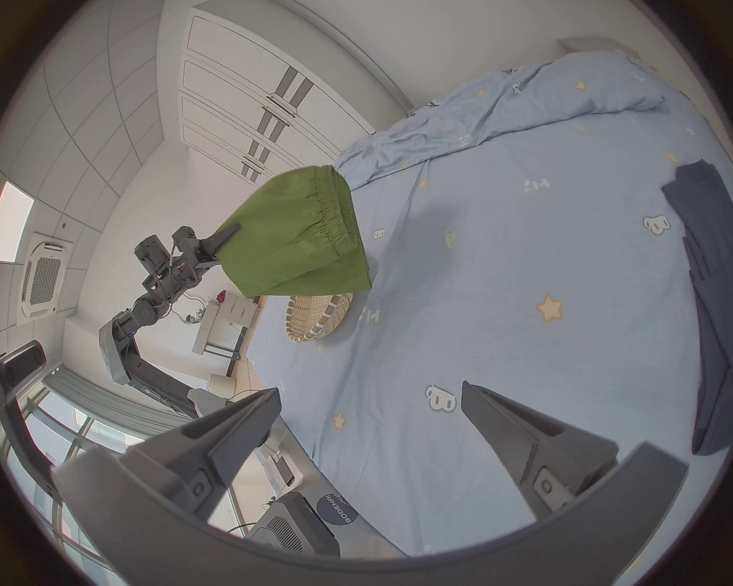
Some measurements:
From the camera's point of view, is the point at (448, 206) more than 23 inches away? No.
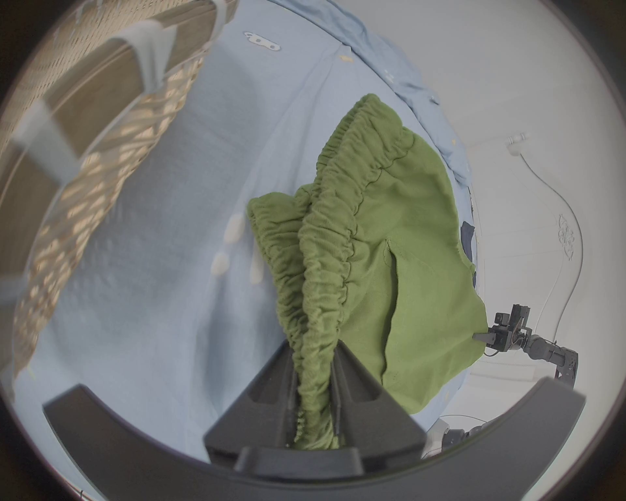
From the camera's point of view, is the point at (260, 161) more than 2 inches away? Yes.
